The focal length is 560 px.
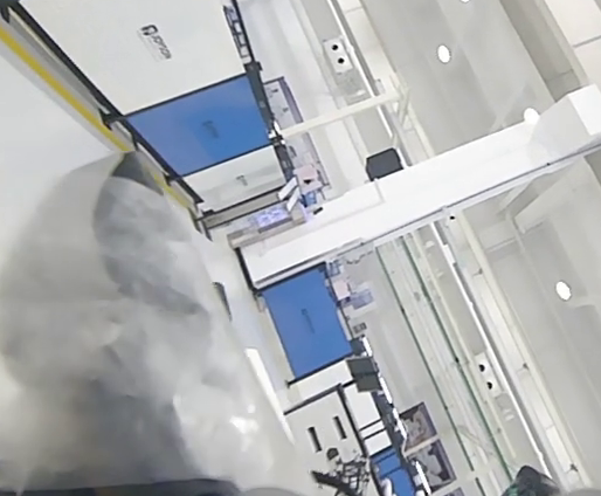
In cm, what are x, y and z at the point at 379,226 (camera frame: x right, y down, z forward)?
(79.8, -21.1, 569.6)

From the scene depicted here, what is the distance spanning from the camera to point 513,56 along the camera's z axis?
5.699 m

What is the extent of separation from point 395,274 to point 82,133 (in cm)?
502.5

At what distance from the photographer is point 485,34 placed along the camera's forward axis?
5871 millimetres

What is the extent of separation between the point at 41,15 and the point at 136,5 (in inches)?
17.47

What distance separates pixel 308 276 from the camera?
20.870 feet

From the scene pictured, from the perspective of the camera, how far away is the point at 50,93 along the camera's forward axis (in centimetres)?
319.6

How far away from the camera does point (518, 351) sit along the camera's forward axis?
24.031 feet

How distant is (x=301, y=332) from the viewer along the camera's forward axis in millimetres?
6326

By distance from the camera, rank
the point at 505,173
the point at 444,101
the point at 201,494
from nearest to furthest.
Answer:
the point at 201,494
the point at 505,173
the point at 444,101

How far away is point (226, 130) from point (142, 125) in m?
0.658

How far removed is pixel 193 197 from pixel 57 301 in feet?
18.083

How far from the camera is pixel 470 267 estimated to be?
743.9 centimetres

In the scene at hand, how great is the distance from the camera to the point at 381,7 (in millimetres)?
6954

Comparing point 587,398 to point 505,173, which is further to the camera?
point 587,398

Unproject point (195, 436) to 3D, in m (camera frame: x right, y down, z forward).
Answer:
(-0.014, 0.026, 0.085)

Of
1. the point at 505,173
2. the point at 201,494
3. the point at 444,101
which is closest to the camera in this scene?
the point at 201,494

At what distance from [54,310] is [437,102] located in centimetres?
724.5

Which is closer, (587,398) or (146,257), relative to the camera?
(146,257)

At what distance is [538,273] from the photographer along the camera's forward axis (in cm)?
725.8

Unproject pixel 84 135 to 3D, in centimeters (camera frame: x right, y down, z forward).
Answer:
(-125.6, -67.1, 353.7)

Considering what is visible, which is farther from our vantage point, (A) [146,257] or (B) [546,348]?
(B) [546,348]
